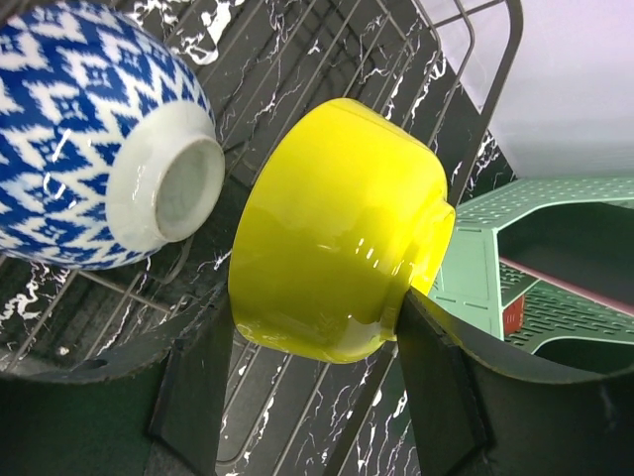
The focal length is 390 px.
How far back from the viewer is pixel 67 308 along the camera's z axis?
0.739 feet

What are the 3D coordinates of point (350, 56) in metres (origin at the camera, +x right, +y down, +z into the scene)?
(0.026, -0.165, 0.343)

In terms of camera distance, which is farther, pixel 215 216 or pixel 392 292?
pixel 215 216

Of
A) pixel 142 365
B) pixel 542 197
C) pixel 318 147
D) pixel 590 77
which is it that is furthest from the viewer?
pixel 542 197

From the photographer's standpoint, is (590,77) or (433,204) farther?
(590,77)

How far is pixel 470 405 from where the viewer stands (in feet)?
0.258

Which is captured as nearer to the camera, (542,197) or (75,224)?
(75,224)

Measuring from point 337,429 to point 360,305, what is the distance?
0.293 metres

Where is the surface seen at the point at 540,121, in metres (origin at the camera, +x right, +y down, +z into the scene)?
(0.260, -0.143, 0.455)

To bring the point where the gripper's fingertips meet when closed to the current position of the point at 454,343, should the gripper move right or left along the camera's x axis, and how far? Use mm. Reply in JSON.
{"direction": "right", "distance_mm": 32}

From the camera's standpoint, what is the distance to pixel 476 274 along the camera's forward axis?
0.378m

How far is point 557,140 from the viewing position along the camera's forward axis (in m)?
0.469

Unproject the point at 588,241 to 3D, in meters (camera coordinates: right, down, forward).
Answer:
(0.271, -0.001, 0.389)

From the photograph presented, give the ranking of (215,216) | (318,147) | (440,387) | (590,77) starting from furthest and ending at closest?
(590,77) → (215,216) → (318,147) → (440,387)

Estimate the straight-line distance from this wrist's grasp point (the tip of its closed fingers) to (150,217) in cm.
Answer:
7.2

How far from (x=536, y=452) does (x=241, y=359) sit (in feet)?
0.871

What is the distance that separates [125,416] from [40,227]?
107mm

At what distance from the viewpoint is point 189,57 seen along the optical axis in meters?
0.256

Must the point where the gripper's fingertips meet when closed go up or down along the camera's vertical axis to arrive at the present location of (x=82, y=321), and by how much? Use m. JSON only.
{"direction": "down", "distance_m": 0.028}

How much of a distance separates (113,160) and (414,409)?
0.133m

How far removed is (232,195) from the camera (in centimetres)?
28.4

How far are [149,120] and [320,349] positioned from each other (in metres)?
0.105

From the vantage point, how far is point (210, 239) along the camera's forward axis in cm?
27.7

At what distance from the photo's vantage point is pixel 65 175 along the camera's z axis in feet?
0.428

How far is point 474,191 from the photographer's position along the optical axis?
486 mm

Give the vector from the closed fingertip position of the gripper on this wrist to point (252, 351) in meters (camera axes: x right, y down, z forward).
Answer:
(-0.053, 0.067, 0.157)

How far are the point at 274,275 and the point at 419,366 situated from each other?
0.053 m
